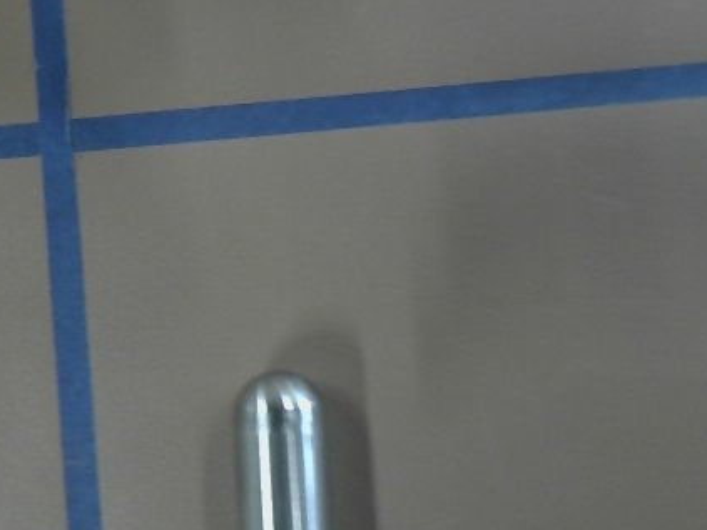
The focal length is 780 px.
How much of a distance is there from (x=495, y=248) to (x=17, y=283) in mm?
137

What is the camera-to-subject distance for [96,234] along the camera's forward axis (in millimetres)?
223

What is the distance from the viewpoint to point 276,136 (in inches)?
8.68

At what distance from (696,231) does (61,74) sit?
0.186 meters

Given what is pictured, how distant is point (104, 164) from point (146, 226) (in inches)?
0.86

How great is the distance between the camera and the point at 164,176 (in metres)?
0.222

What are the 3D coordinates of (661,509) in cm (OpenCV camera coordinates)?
(8.4, 6.7, 21.6)

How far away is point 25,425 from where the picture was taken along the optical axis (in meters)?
0.224

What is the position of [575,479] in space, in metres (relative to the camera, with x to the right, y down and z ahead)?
(0.061, 0.059, 0.217)

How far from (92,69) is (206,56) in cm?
3.3

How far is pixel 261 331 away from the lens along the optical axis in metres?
0.221

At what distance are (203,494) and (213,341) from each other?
43 mm

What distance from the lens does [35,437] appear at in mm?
224

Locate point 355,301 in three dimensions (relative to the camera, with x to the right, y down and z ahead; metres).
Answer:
(0.000, 0.010, 0.220)

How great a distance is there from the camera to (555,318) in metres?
0.217

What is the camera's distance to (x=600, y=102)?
0.216 m

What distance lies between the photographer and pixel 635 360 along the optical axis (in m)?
0.216
